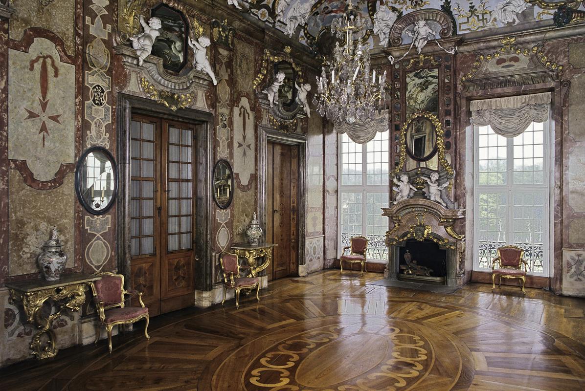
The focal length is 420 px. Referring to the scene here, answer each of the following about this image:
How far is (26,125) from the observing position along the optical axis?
4641mm

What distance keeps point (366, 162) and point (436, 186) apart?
193cm

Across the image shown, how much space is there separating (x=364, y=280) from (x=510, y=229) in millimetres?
3126

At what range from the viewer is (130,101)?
571 cm

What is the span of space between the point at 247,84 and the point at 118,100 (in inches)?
110

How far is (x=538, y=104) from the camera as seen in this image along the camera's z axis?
8148 millimetres

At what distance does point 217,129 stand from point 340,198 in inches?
170

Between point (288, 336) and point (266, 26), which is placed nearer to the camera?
point (288, 336)

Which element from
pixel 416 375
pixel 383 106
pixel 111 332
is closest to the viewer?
pixel 416 375

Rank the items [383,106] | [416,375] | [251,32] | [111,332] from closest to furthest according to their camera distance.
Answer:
[416,375] < [111,332] < [251,32] < [383,106]

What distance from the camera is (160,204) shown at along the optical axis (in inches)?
252

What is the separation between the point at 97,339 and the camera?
5199 millimetres

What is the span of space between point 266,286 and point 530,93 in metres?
6.35

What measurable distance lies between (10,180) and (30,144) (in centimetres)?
44

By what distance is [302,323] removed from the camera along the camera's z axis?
5.91 meters

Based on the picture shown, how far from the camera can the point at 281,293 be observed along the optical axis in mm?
7719

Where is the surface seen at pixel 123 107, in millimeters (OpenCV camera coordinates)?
(-2237, -1162, 5605)

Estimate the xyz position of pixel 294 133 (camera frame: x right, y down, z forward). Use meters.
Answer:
(0.04, -1.34, 9.11)

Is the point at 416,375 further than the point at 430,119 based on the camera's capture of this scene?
No

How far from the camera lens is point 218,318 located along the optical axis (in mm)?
6176

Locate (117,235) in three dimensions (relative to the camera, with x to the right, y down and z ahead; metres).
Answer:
(-2.29, 0.53, 5.53)

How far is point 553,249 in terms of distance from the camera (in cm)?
799

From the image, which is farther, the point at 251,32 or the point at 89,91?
the point at 251,32
